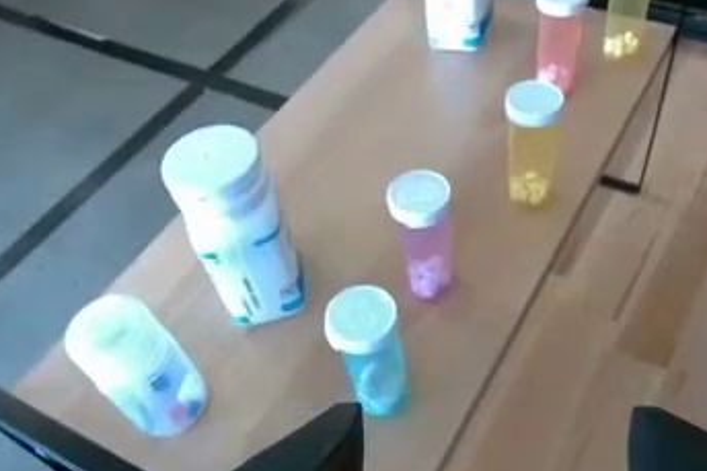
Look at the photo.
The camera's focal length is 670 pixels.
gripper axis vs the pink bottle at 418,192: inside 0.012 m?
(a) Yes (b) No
(b)
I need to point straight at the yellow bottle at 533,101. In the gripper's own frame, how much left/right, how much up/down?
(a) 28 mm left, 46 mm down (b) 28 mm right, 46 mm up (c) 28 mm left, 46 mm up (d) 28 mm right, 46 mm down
(b)
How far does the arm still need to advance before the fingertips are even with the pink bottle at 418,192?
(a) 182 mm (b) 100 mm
(a)
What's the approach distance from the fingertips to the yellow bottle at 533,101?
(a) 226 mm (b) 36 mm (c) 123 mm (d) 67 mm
(a)
